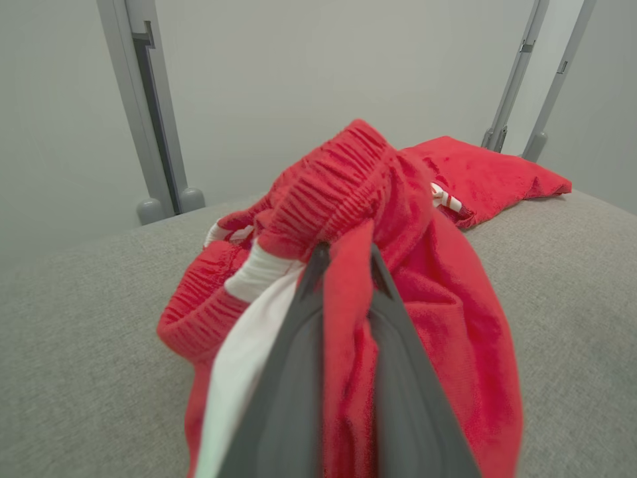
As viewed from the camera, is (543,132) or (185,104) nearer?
(185,104)

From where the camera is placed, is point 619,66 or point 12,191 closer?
point 12,191

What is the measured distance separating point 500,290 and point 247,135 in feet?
1.681

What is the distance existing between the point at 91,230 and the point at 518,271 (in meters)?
0.596

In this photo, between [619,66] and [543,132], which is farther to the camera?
[543,132]

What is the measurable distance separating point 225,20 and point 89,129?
0.822ft

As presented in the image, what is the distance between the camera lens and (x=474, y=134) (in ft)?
3.443

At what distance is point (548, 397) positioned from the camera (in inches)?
6.92

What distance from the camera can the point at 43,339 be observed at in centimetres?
20.8

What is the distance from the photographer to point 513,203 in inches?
13.52

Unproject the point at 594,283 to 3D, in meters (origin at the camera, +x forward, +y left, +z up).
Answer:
(0.253, -0.236, -0.039)

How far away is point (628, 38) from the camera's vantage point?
801 millimetres

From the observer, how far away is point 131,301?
0.761 ft

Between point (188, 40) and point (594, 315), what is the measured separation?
58.6 cm

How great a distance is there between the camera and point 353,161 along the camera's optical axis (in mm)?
101

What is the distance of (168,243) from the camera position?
11.39 inches

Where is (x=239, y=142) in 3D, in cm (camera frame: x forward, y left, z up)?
(60.9, 14.0, 17.6)

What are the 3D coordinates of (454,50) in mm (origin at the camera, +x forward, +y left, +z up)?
(783, -347, 483)

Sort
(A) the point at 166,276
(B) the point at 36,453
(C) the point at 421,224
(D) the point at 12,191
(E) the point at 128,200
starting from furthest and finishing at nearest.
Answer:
(E) the point at 128,200
(D) the point at 12,191
(A) the point at 166,276
(B) the point at 36,453
(C) the point at 421,224

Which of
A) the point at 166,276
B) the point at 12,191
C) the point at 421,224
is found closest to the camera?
the point at 421,224

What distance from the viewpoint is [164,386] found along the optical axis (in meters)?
0.180

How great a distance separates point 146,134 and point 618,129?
1246mm

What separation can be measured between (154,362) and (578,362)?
0.851 feet
